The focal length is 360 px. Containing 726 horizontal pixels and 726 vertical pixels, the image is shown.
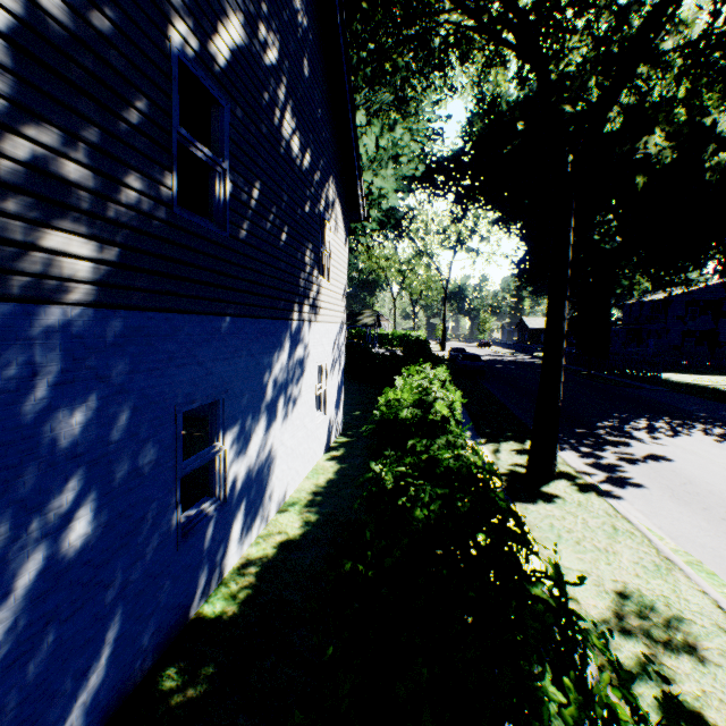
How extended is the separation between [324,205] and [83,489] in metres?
7.64

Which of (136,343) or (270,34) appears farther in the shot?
(270,34)

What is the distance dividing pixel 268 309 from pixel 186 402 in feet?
7.73

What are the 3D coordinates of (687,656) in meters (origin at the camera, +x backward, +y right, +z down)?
(-3.84, 3.44, 3.11)

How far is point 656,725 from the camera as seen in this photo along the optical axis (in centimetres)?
143

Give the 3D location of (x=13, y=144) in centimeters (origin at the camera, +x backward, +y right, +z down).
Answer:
(-218, -210, -131)

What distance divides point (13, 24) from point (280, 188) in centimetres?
409

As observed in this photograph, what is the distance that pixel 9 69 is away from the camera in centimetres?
214

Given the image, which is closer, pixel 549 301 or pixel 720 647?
pixel 720 647

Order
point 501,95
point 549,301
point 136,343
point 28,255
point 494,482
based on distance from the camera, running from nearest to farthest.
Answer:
1. point 28,255
2. point 136,343
3. point 494,482
4. point 549,301
5. point 501,95

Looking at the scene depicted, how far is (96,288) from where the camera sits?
2.78 m

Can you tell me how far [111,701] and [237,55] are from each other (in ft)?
22.8

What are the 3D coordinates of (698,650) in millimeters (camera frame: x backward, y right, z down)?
(-3920, 3620, 3105)

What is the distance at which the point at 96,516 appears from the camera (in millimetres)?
2891

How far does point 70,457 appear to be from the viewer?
265 centimetres

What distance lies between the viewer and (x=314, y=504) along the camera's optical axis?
7.02 m

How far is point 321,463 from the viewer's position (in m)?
9.10

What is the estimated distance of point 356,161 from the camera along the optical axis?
9.98m

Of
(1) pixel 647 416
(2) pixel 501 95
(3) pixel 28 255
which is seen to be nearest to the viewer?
(3) pixel 28 255

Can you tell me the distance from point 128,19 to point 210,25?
4.64 ft

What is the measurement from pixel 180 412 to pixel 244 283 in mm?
2042

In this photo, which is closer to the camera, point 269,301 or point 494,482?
point 494,482

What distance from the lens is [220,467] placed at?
477cm
